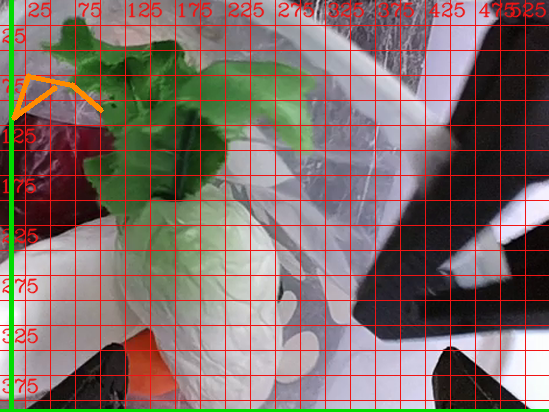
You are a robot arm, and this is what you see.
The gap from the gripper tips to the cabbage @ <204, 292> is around 0.033 m.
